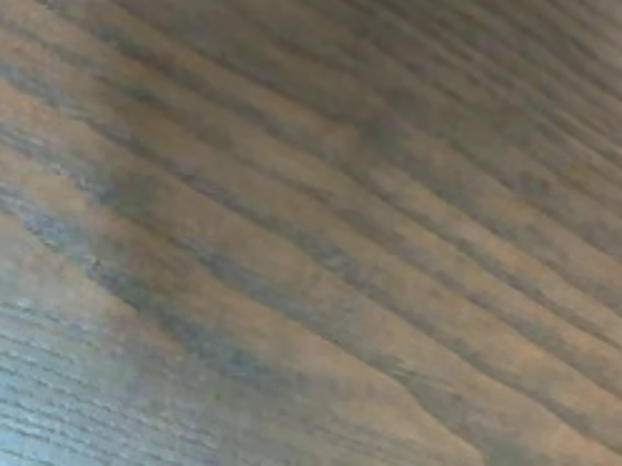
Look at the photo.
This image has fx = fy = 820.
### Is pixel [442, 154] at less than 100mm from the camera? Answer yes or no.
no

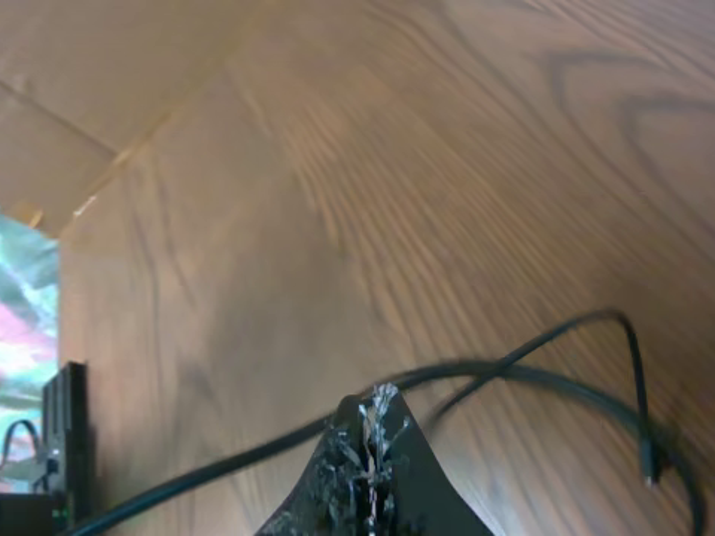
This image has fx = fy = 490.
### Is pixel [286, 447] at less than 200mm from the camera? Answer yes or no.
no

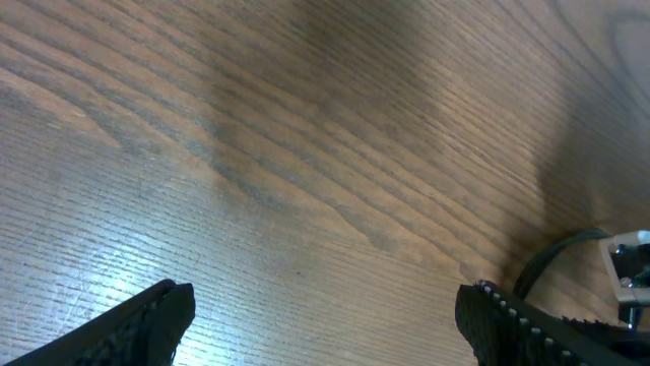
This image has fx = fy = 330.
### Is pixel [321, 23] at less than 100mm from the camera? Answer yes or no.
no

